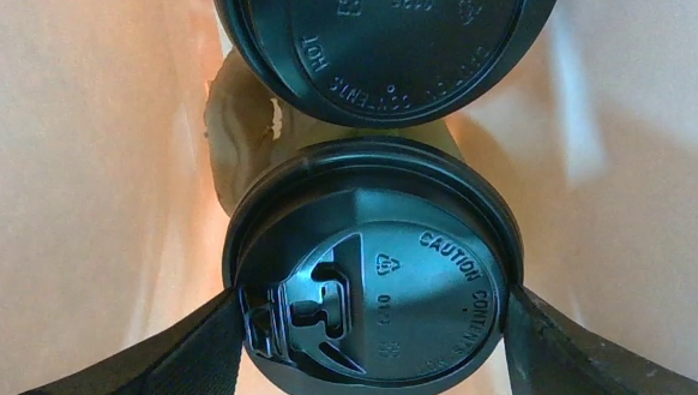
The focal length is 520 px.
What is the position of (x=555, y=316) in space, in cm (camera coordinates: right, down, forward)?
(4.5, 2.6, 11.0)

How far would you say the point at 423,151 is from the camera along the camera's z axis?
13.2cm

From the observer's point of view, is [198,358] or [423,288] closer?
[198,358]

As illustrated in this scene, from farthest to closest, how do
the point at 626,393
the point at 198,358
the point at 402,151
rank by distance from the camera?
the point at 402,151
the point at 198,358
the point at 626,393

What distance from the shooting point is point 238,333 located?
130 millimetres

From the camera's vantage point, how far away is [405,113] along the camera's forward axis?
124 mm

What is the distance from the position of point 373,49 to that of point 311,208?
0.040 metres

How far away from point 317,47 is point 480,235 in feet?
0.198

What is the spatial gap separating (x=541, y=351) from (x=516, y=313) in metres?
0.020

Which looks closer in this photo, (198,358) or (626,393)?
(626,393)

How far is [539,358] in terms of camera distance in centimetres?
10.6

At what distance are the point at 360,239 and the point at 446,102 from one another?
0.040 meters

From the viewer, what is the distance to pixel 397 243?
131 mm

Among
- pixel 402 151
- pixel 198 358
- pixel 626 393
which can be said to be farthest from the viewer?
pixel 402 151

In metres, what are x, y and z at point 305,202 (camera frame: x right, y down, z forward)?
(-0.011, 0.001, 0.129)

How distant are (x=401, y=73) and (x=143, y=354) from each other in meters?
0.078

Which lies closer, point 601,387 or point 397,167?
point 601,387

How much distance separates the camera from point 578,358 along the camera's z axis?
0.086m

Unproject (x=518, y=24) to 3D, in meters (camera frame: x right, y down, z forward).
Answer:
(0.038, -0.038, 0.115)

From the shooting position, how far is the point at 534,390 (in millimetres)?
109

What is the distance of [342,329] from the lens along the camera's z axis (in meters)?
0.142

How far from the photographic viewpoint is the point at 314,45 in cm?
11.3

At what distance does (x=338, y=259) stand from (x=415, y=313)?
0.027 meters
